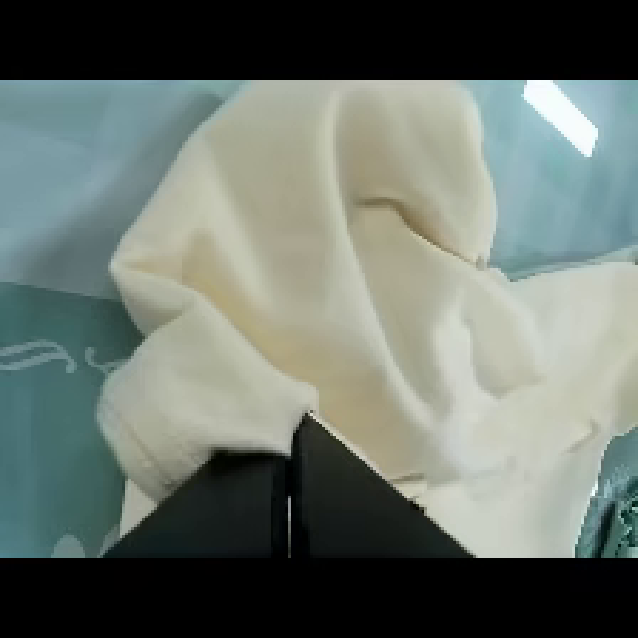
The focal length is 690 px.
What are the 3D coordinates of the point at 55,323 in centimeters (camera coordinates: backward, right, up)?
(-19.2, -6.8, 0.2)

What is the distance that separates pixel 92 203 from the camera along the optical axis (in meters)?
0.192

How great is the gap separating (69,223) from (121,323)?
0.034m

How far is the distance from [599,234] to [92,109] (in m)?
0.405

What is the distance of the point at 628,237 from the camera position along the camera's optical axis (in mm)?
532

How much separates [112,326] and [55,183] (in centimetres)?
4.6

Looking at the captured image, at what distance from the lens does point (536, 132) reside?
0.378 m

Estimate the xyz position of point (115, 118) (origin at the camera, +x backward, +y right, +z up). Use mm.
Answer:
(-190, -51, 59)

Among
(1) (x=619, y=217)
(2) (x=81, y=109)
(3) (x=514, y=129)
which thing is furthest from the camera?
(1) (x=619, y=217)

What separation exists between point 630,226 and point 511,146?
22.5 cm

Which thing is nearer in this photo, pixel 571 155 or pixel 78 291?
pixel 78 291

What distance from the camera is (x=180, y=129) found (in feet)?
0.682

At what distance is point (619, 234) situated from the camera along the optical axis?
0.516 m

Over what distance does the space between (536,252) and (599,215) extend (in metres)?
0.094

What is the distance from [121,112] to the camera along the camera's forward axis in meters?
0.191

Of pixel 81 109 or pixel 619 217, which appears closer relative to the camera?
pixel 81 109

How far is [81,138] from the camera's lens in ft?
0.604

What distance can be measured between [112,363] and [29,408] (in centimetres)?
2.7

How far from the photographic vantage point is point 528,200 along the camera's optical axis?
1.285 feet

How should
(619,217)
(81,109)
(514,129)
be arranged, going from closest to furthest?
(81,109) → (514,129) → (619,217)

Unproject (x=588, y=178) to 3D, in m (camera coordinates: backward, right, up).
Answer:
(-0.448, 0.190, 0.100)

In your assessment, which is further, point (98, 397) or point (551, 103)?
point (551, 103)

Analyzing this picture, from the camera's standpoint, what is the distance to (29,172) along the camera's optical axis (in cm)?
17.6
